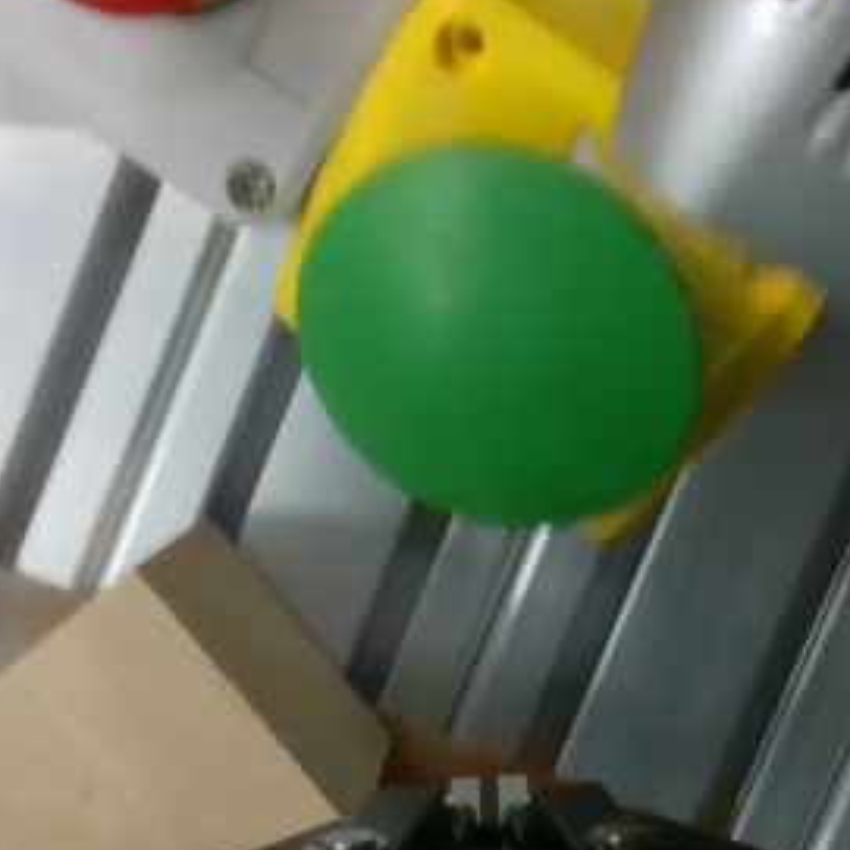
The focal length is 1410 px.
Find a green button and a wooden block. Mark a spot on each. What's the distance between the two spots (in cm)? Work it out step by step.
Green button: at (497, 334), depth: about 20.0 cm
Wooden block: at (170, 741), depth: about 24.7 cm
Offset in the image plane: about 8.9 cm
Depth offset = 24.7 - 20.0 = 4.7 cm
Distance = sqrt(offset in the image plane^2 + depth offset^2) = sqrt(8.9^2 + 4.7^2) = 10.1 cm
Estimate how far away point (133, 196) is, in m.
0.300
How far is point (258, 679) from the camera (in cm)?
26.2
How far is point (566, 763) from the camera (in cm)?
30.5
